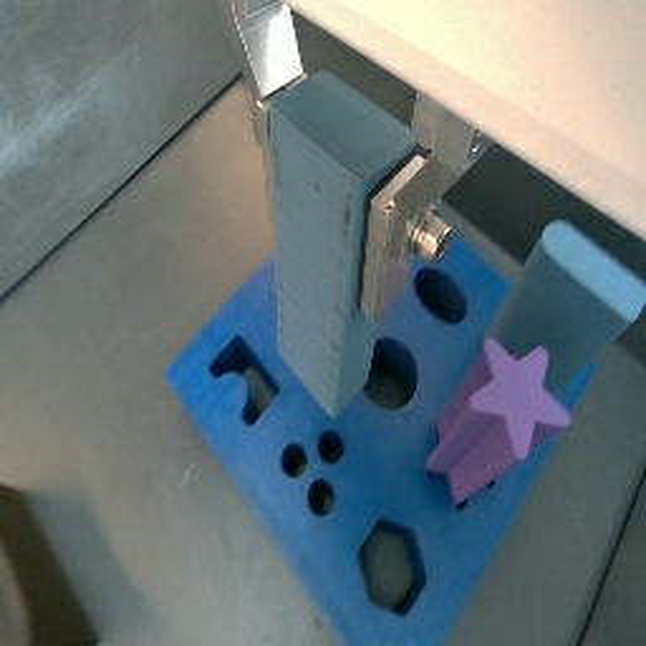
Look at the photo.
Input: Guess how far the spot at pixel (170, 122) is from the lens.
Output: About 447 mm
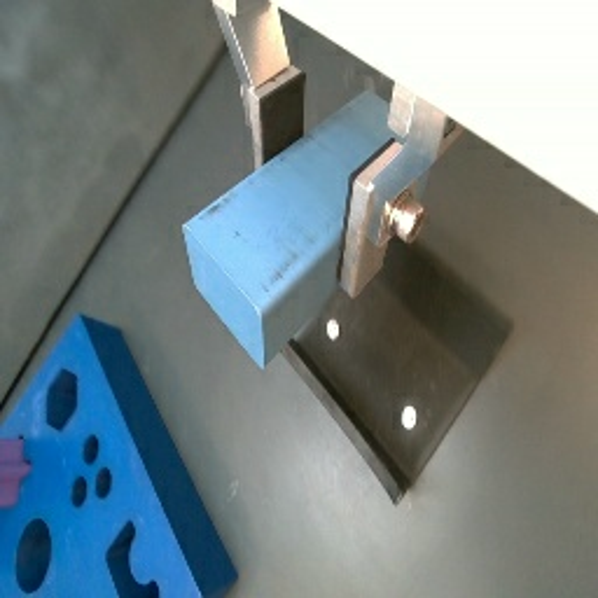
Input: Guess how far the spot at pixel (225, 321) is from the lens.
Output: About 140 mm
